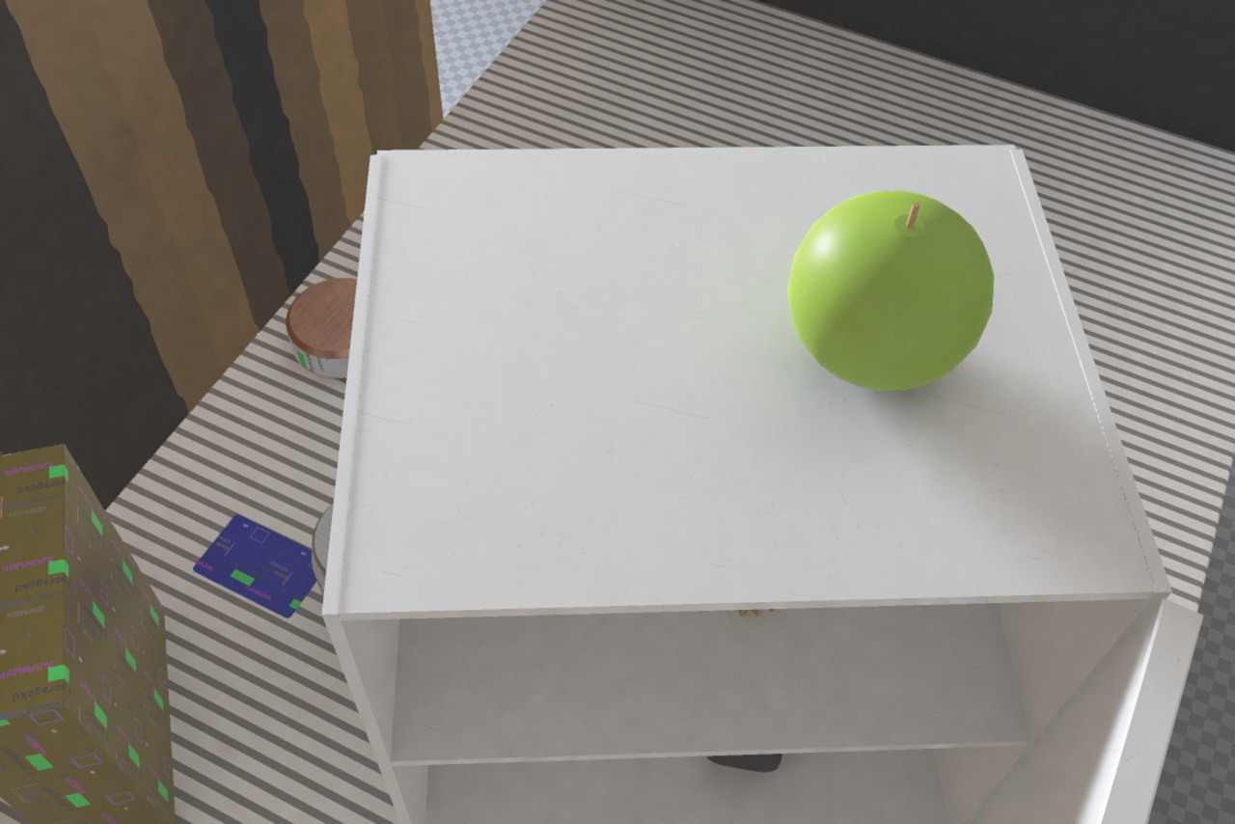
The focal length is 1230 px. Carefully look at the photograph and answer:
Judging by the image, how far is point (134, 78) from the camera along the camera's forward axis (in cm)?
111.9

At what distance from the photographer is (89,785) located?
2.284 ft

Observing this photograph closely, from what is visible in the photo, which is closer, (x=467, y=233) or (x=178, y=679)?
(x=467, y=233)

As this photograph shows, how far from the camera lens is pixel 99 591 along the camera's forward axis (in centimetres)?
71.9

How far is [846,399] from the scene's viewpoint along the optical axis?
46.7 centimetres

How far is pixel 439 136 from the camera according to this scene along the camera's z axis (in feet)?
3.842

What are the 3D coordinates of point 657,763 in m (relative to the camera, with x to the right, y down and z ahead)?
(0.022, 0.192, 0.672)

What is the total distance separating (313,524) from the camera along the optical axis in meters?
0.921

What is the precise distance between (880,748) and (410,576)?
0.782ft

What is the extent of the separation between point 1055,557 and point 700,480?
126mm

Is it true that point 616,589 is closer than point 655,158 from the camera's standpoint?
Yes

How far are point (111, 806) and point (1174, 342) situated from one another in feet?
2.914

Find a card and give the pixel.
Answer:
[260, 565]

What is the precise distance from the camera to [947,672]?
21.89 inches

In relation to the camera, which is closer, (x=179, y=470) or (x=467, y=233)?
(x=467, y=233)

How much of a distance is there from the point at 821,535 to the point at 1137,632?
0.119 metres

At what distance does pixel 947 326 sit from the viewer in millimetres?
423

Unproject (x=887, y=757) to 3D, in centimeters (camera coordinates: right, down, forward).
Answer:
(14.9, 19.1, 67.8)
